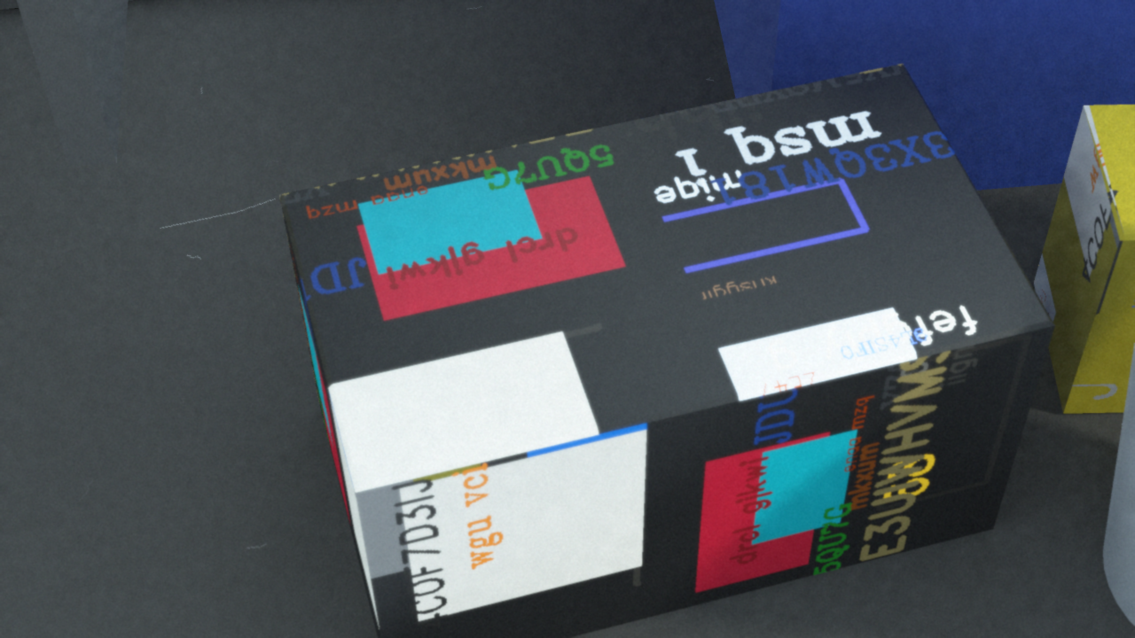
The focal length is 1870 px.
> How far is the box at column 663, row 359 to pixel column 988, row 521? Tell me briefly.
About 93 millimetres apart.
> Pixel column 147, row 161 — depth? Tell me briefly.
It's roughly 453 millimetres from the lens.
> Depth-wise, which is further back, pixel column 988, row 521 or the box at column 663, row 359? Tell me briefly.
Pixel column 988, row 521 is further away.
> how far away is pixel column 415, row 437 from the camera in this shot
Tell me briefly.
Its depth is about 317 millimetres.
> is pixel column 484, row 559 nearer to camera compared to pixel column 511, row 36
yep
> At what distance from the camera does pixel column 817, row 108 appear? Tell me briefly.
It's about 366 millimetres away.
